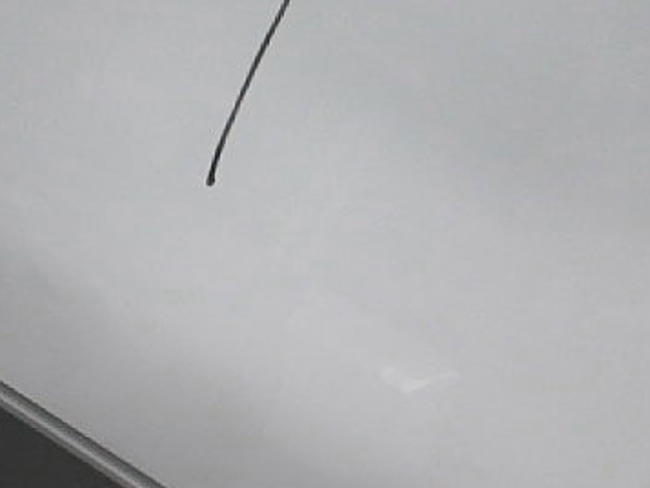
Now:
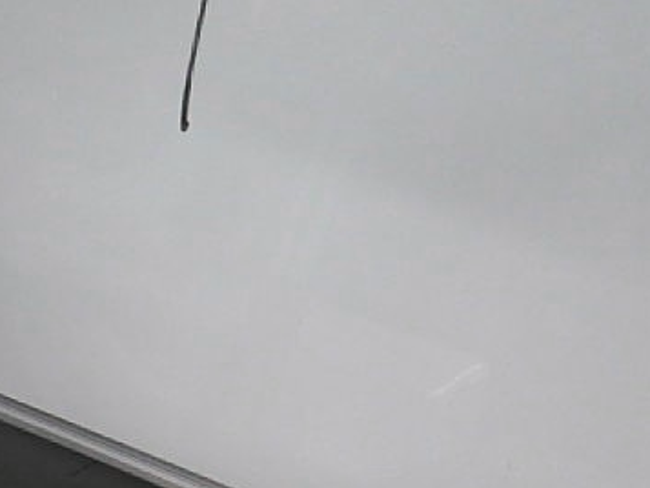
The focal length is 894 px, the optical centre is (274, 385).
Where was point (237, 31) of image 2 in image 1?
[278, 112]
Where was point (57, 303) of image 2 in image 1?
[58, 308]
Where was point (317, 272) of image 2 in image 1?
[314, 343]
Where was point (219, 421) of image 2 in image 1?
[196, 449]
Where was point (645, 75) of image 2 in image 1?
out of view
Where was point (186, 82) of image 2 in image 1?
[220, 144]
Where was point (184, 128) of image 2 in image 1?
[211, 183]
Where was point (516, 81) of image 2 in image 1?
[533, 226]
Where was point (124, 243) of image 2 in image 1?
[133, 271]
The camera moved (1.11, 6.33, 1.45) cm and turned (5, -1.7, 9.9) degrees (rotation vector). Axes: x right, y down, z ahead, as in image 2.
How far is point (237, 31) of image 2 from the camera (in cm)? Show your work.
Match in image 1: (278, 112)
Lens distortion: small
With the camera's turn undone = (278, 112) rotated by (-5, 1.7, -9.9) degrees = (265, 196)
Parallax in y = 196 − 31 = 165 px
Pixels from centre = 196 − 385 = -189 px
Depth = (focal length × move down − pixels from centre × move ahead) / parallax = (894 × 6.33 − (-189) × 1.45) / 165 = (5659.02 − (-274.05)) / 165 = 5933.07 / 165 = 36.0 cm
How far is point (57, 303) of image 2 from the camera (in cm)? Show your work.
Match in image 1: (58, 308)
Lens distortion: small
With the camera's turn undone = (58, 308) rotated by (-5, 1.7, -9.9) degrees = (83, 422)
Parallax in y = 422 − 303 = 119 px
Pixels from centre = 422 − 385 = 37 px
Depth = (focal length × move down − pixels from centre × move ahead) / parallax = (894 × 6.33 − 37 × 1.45) / 119 = (5659.02 − 53.65) / 119 = 5605.37 / 119 = 47.1 cm
